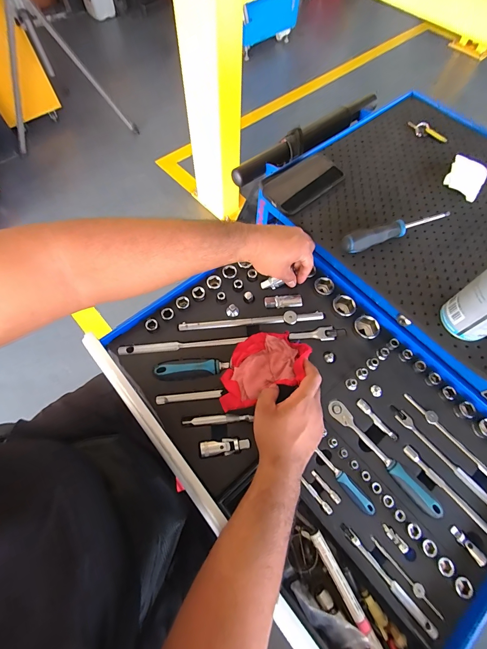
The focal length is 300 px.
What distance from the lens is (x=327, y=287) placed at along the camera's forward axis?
0.556 meters

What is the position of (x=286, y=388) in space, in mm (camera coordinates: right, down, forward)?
(60, 91, 424)

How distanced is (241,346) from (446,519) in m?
0.362

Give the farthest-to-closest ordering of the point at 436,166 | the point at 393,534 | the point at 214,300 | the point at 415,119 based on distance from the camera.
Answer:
1. the point at 415,119
2. the point at 436,166
3. the point at 214,300
4. the point at 393,534

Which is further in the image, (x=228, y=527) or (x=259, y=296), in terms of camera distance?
(x=259, y=296)

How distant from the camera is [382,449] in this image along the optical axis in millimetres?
431

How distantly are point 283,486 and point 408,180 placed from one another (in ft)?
1.892

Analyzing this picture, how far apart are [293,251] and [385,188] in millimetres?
265

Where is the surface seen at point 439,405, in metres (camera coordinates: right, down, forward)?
(0.305, 0.126, 0.467)

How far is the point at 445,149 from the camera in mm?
613

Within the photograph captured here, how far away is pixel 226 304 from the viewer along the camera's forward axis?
521mm

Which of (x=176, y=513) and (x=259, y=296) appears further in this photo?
(x=259, y=296)

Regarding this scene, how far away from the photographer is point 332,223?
512mm

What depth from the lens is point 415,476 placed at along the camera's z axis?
0.420 metres

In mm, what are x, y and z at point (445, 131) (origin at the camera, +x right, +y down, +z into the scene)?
(430, -411, 641)

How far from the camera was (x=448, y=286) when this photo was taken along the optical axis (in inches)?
18.25

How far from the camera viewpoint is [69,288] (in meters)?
0.287

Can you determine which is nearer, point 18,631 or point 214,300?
point 18,631

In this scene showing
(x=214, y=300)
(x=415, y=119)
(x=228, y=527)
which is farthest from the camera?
(x=415, y=119)

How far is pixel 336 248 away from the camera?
1.611ft

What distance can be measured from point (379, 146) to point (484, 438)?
1.834 feet

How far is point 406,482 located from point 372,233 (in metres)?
0.365

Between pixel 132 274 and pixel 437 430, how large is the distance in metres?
0.478
